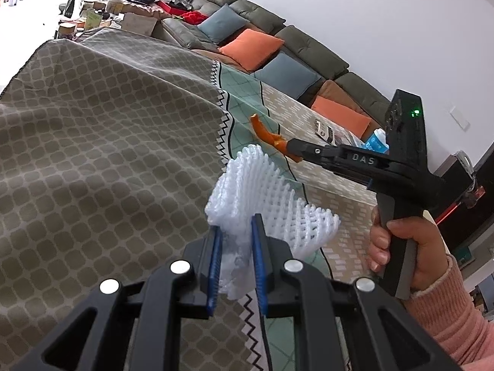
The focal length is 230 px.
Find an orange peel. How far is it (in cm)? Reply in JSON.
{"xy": [264, 134], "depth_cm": 28.9}
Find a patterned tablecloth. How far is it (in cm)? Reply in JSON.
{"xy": [86, 184], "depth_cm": 12.5}
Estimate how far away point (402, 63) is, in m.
1.331
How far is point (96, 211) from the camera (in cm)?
12.2
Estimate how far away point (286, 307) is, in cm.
6.5
